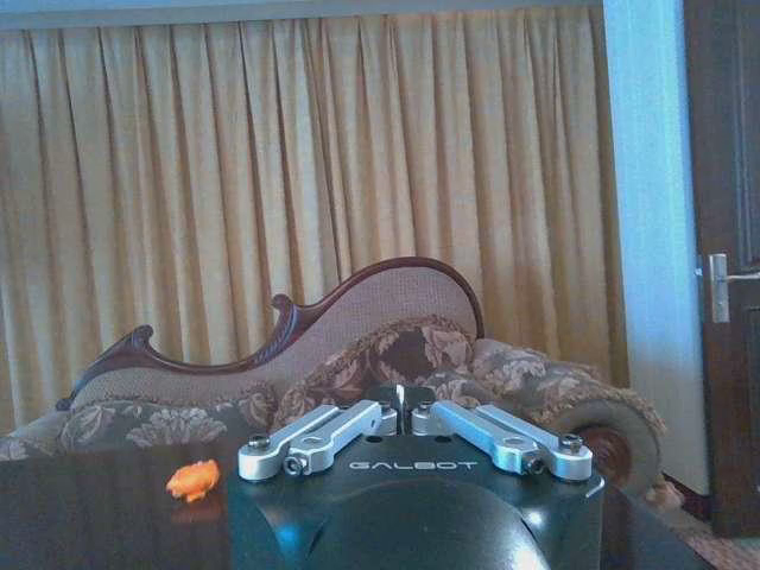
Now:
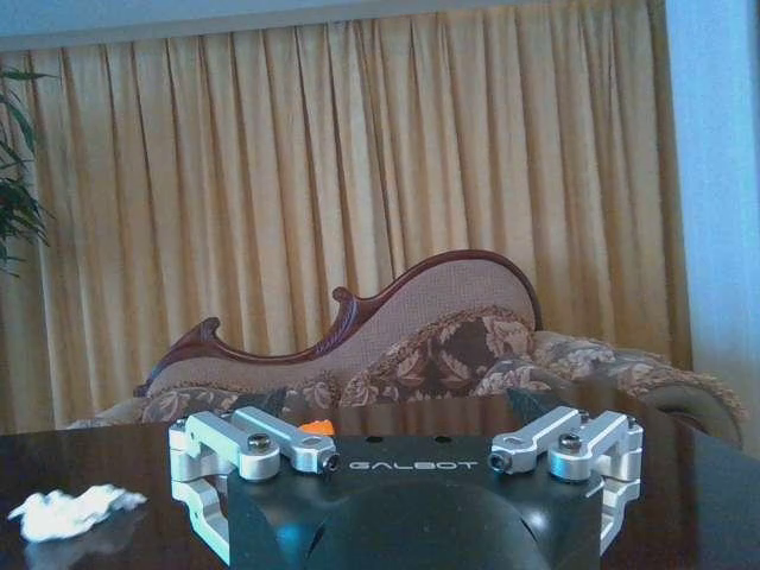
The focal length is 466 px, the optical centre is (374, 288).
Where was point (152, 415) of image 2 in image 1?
[72, 432]
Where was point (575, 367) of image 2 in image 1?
[508, 380]
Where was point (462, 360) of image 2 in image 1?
[400, 370]
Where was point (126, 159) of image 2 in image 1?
[54, 155]
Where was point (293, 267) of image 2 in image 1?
[236, 272]
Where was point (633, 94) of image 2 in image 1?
[576, 104]
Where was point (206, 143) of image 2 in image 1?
[142, 140]
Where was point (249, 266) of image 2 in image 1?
[189, 270]
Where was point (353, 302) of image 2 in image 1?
[293, 309]
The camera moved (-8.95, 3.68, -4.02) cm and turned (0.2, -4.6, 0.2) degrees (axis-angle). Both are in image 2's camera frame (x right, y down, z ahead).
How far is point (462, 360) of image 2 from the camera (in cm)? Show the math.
Match in image 1: (400, 370)
Lens distortion: small
Corrected for the turn = (400, 370) rotated by (-0.2, 4.6, -0.2) degrees = (438, 372)
Shift in x = 438 − 462 = -24 px
Pixels from centre = 438 − 374 = 64 px
Depth = (focal length × move right − pixels from centre × move ahead) / shift = (466 × (-8.95) − 64 × (-4.02)) / (-24) = (-4170.7 − (-257.28)) / (-24) = -3913.42 / (-24) = 163.1 cm
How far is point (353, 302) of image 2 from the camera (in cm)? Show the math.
Match in image 1: (293, 309)
Lens distortion: small
Corrected for the turn = (293, 309) rotated by (-0.2, 4.6, -0.2) degrees = (331, 311)
Shift in x = 331 − 353 = -22 px
Pixels from centre = 331 − 374 = -43 px
Depth = (focal length × move right − pixels from centre × move ahead) / shift = (466 × (-8.95) − (-43) × (-4.02)) / (-22) = (-4170.7 − 172.86) / (-22) = -4343.56 / (-22) = 197.4 cm
